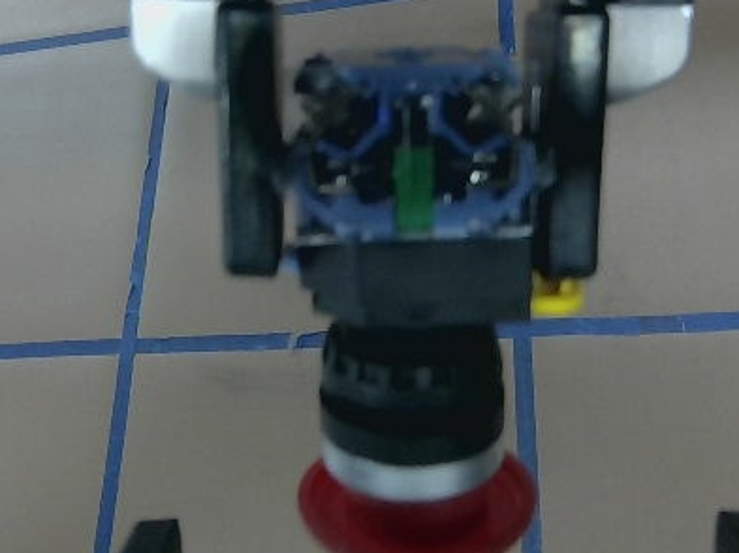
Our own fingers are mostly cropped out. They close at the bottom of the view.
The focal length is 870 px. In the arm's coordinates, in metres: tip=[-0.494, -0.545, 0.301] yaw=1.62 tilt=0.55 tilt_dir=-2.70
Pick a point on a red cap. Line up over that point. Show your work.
Red cap: at (457, 533)
Going straight down, the gripper lands at: (493, 549)
Offset right in the image: about -0.008 m
Offset up in the image: about 0.004 m
Image right, in the arm's axes = (cos(yaw), sin(yaw)) = (cos(1.62), sin(1.62)) = (-0.049, 0.999)
Image up, in the arm's axes = (-sin(yaw), cos(yaw)) = (-0.999, -0.049)
Move = offset right * image right + offset up * image up = -0.008 * (-0.049, 0.999) + 0.004 * (-0.999, -0.049) = (-0.004, -0.008) m
New position = tip + move = (-0.494, -0.545) + (-0.004, -0.008) = (-0.498, -0.553) m
Length of the move = sqrt((-0.004)^2 + (-0.008)^2) = 0.009 m
Lined up already (within 0.02 m)? 0.009 < 0.02, so yes
